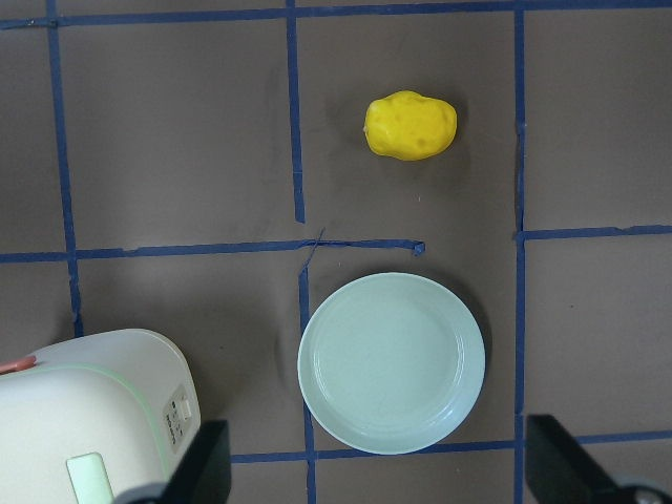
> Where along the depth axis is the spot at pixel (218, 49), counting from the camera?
Approx. 0.503 metres.
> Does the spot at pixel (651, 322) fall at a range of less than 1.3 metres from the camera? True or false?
True.
